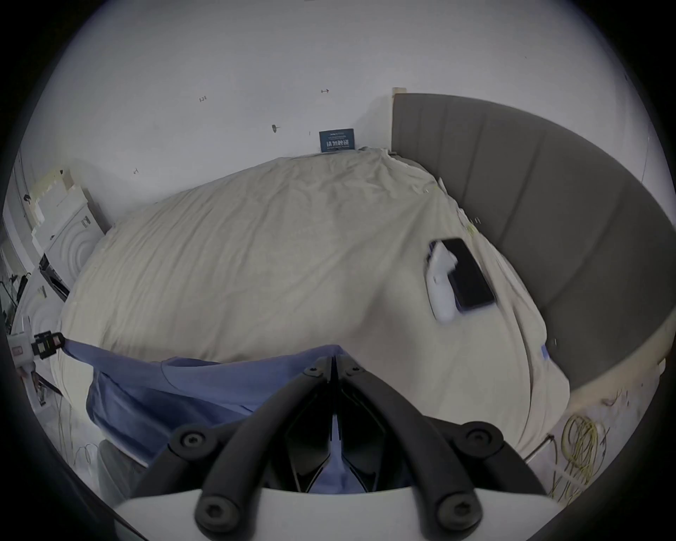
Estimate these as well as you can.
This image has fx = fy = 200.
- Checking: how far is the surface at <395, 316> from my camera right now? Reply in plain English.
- Looks like 291 millimeters.
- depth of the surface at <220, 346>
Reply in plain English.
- It's roughly 279 millimeters from the lens.
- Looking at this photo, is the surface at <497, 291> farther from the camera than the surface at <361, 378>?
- Yes.
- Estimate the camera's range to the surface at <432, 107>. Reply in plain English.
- It's roughly 427 millimeters from the lens.
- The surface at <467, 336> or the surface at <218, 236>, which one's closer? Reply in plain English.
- Looks like the surface at <467, 336>.
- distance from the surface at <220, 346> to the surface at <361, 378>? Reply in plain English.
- About 296 millimeters, straight-line.
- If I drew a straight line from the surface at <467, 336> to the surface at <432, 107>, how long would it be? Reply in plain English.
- That's roughly 621 millimeters.
